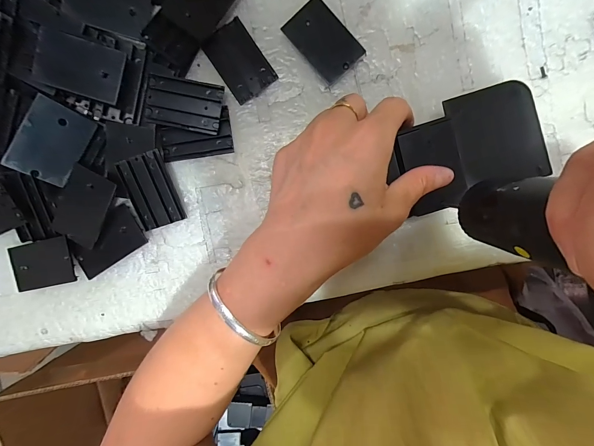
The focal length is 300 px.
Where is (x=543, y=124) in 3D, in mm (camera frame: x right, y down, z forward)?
(188, -75, 231)

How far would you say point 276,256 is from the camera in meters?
0.153

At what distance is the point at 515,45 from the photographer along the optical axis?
0.228 m

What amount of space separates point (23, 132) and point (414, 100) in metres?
0.276

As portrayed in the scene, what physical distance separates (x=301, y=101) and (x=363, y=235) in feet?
0.423

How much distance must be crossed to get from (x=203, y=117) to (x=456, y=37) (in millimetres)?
199

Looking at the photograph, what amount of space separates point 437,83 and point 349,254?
162 mm

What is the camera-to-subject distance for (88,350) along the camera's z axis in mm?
729

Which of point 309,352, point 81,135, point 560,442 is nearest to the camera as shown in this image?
point 560,442

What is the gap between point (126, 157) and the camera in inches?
8.70

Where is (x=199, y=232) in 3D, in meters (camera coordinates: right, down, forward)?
(-0.078, 0.008, 0.238)

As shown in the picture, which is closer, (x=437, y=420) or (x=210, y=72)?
(x=437, y=420)

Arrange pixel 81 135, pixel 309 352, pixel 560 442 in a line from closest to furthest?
pixel 560 442
pixel 81 135
pixel 309 352

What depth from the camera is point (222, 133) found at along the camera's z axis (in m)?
0.230

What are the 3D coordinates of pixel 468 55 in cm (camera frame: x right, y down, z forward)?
(13.0, -12.6, 23.0)

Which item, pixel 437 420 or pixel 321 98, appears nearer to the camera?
pixel 437 420

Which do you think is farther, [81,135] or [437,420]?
[81,135]

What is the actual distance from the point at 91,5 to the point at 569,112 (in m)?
0.357

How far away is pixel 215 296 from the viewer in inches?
6.66

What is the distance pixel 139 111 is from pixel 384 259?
218 mm

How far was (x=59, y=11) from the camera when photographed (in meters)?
0.209

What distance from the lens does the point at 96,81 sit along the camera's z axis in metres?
0.205

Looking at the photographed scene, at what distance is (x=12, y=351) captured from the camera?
248 mm
